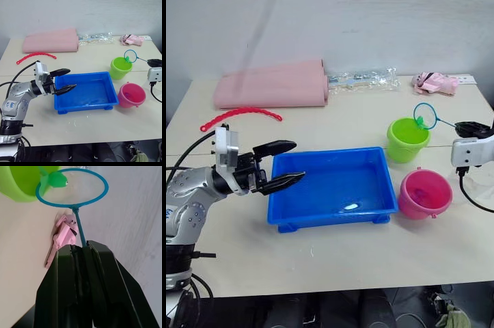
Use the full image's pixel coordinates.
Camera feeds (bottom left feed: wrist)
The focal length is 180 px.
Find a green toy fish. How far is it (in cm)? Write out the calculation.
Pixel: (53, 179)
Edges: (39, 181), (67, 183)
Size in pixels = √((67 − 39)² + (183 − 181)²) = 28 px
True size ≈ 3.1 cm
Depth = focal length × true size ÷ size in pixels = 180 × 3.1 ÷ 28 = 19.9 cm
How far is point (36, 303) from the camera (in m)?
0.06
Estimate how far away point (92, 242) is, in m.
0.09
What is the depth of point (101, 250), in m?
0.08
